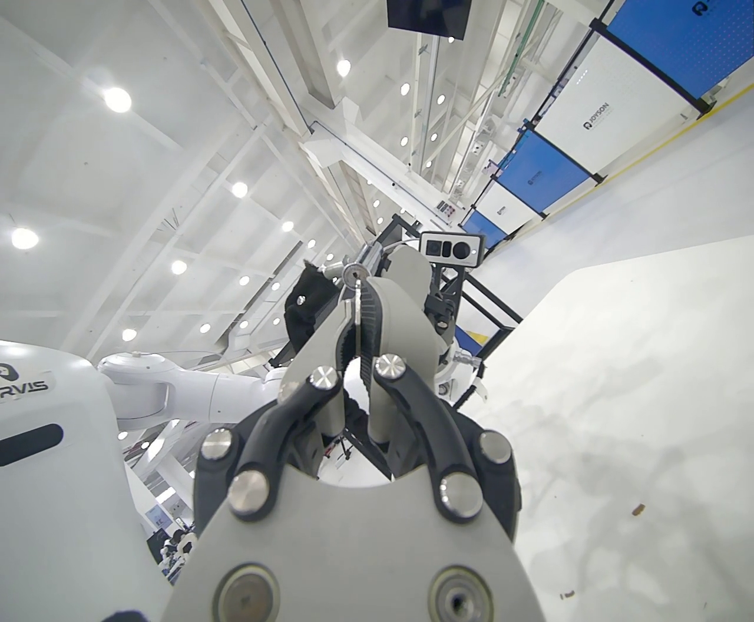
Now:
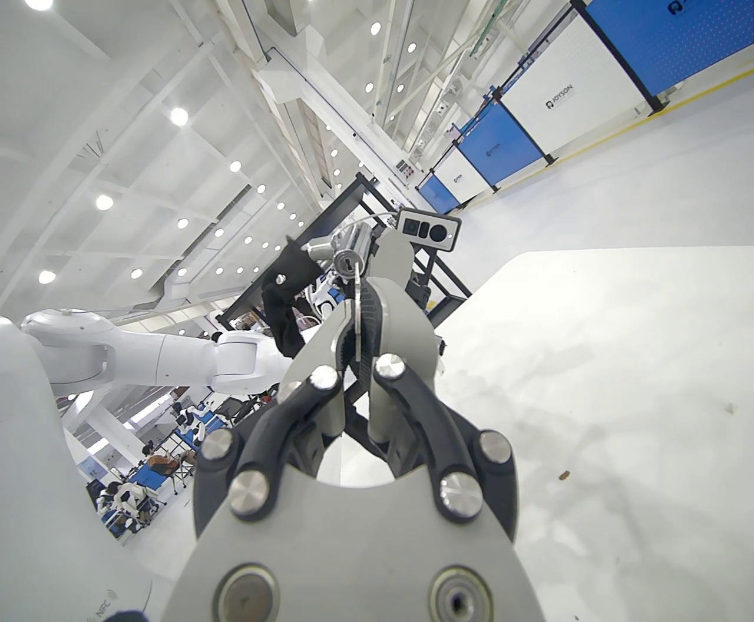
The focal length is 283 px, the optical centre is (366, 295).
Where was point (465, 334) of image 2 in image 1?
[517, 362]
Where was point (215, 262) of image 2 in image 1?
[273, 313]
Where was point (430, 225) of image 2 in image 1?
[452, 243]
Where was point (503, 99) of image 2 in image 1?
[538, 128]
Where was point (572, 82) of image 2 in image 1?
[607, 100]
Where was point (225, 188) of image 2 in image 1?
[280, 246]
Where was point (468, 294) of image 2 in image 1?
[519, 320]
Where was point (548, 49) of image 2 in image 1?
[575, 74]
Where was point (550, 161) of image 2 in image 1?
[599, 180]
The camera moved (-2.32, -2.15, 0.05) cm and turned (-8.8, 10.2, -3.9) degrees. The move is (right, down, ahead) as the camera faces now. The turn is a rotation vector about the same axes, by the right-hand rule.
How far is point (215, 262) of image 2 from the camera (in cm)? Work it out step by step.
Same point in image 1: (273, 313)
Lens distortion: small
Corrected for the turn = (273, 313) rotated by (8.8, -10.2, 3.9) degrees = (213, 260)
Disparity in x = 213 - 215 = -2 px, too small to triangulate
Depth ≈ 628.7 cm
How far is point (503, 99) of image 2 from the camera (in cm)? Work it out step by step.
Same point in image 1: (538, 128)
Lens distortion: too large to triangulate
Depth ≈ 359.3 cm
